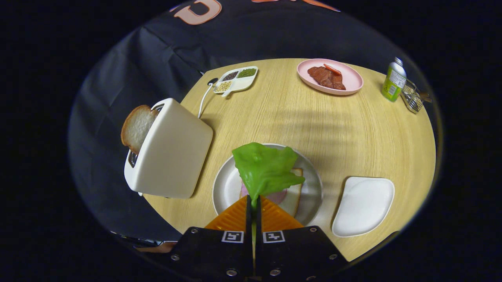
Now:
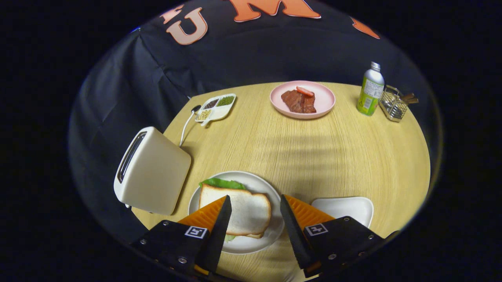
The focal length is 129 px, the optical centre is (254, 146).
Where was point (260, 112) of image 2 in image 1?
[287, 85]
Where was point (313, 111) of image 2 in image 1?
[343, 88]
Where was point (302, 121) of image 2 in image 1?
[333, 96]
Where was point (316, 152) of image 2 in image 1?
[348, 128]
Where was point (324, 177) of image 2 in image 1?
[356, 155]
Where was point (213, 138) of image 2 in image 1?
[237, 109]
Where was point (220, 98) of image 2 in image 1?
[240, 70]
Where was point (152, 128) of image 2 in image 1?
[170, 99]
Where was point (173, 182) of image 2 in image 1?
[193, 158]
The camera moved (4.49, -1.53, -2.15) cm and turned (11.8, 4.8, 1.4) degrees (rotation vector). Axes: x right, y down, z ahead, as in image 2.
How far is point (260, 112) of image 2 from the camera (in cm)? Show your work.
Match in image 1: (287, 85)
Lens distortion: too large to triangulate
Depth by eye ≈ 39.7 cm
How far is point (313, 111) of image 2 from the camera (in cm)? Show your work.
Match in image 1: (343, 88)
Lens distortion: too large to triangulate
Depth by eye ≈ 31.6 cm
